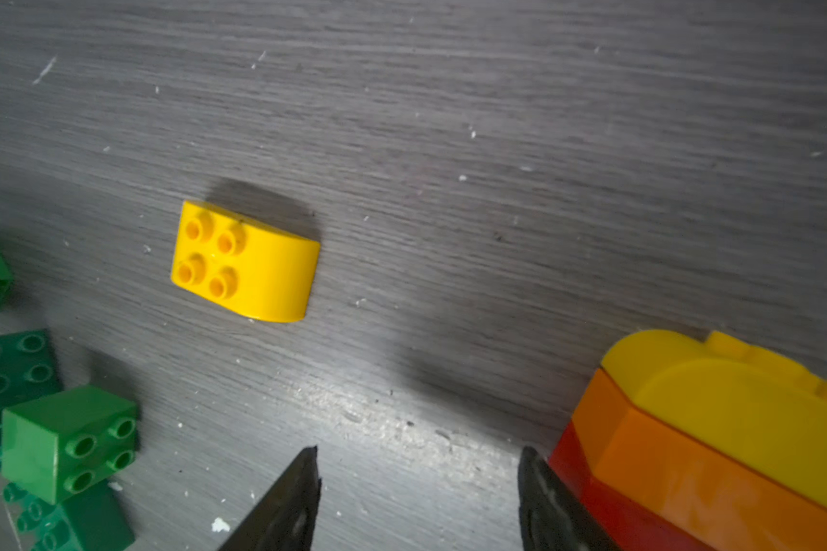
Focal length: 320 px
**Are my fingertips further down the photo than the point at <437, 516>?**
no

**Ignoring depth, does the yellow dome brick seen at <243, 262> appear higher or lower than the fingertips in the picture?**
higher

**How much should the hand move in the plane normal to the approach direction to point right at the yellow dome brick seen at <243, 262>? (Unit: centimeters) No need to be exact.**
left 7 cm / up 4 cm

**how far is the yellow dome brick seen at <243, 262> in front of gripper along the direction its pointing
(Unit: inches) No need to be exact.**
2 in

